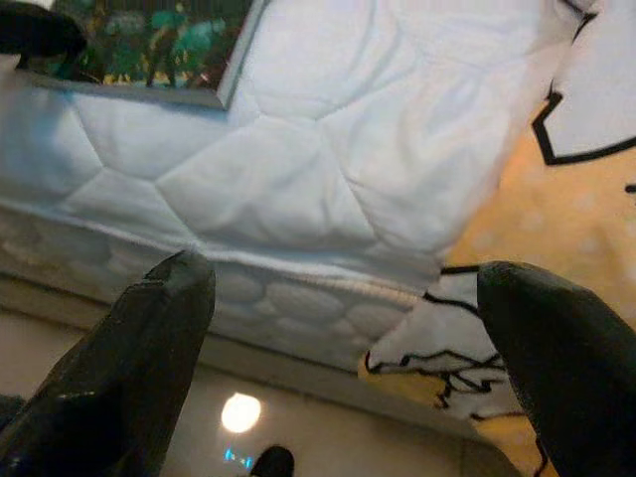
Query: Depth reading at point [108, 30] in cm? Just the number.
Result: 27.3
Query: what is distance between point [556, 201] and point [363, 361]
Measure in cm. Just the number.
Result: 20.4
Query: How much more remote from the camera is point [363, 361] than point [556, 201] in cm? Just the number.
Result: 12.8
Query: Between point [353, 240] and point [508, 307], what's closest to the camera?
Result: point [508, 307]
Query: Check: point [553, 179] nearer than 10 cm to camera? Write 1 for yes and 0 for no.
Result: 0
